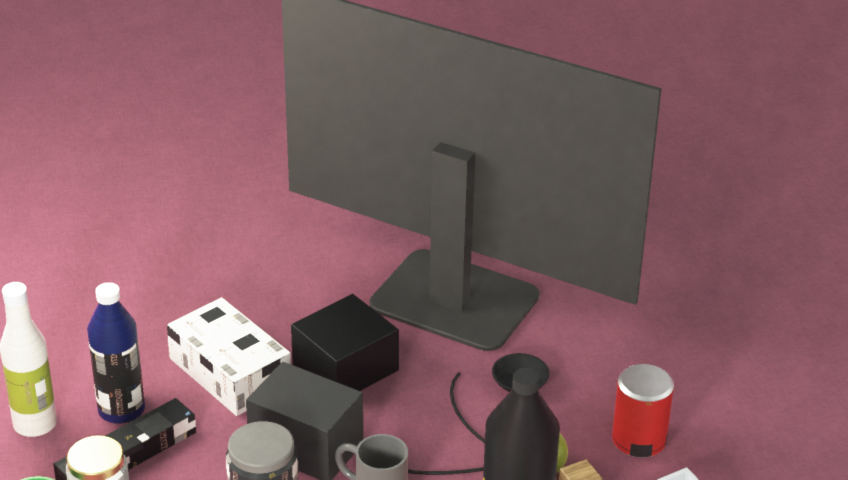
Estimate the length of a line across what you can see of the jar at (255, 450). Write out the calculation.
Actual size ≈ 8.6 cm
Endpoints: (227, 450), (296, 450)
Apparent size = 296 - 227 = 69 px
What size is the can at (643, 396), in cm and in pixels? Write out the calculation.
Actual size ≈ 12.6 cm
Endpoints: (636, 456), (648, 364)
Apparent size = √((648 - 636)² + (456 - 364)²) = 93 px
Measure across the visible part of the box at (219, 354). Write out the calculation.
Actual size ≈ 11.2 cm
Endpoints: (197, 380), (249, 320)
Apparent size = √((249 - 197)² + (380 - 320)²) = 79 px
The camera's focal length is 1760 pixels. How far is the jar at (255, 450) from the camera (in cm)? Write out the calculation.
Distance = focal length × actual size / apparent size = 1760 × 8.6 / 69 = 219.4 cm
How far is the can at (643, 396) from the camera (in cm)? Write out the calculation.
Distance = focal length × actual size / apparent size = 1760 × 12.6 / 93 = 238.5 cm
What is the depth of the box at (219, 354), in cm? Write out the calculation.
Distance = focal length × actual size / apparent size = 1760 × 11.2 / 79 = 249.5 cm
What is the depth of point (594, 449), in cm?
238.8
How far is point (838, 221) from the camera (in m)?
2.82
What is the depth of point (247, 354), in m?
2.44
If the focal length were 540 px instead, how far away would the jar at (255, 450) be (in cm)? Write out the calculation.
Distance = focal length × actual size / apparent size = 540 × 8.6 / 69 = 67.3 cm
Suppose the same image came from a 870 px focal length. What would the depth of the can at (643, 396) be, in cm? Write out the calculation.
Distance = focal length × actual size / apparent size = 870 × 12.6 / 93 = 117.9 cm
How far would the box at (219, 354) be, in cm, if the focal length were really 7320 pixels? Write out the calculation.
Distance = focal length × actual size / apparent size = 7320 × 11.2 / 79 = 1037.8 cm
